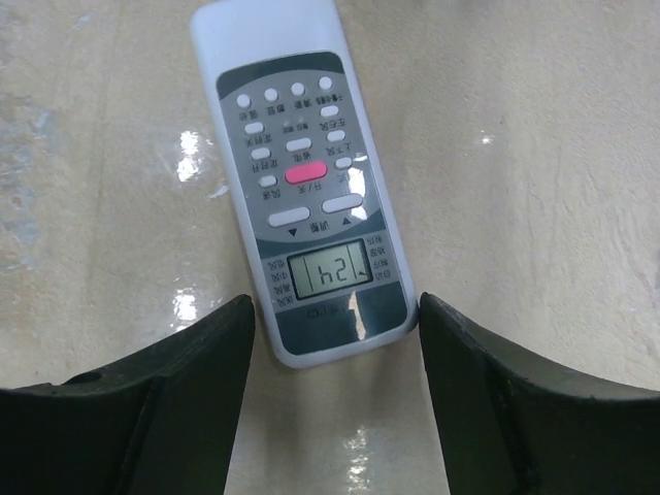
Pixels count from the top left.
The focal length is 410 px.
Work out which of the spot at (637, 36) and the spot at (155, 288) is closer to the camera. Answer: The spot at (155, 288)
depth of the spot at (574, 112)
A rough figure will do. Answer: 170 mm
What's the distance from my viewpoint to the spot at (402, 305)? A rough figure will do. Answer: 141 mm
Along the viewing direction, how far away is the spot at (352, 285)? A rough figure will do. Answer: 140 mm
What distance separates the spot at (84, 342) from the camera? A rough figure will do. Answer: 146 mm
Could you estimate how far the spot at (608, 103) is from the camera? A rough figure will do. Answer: 172 mm
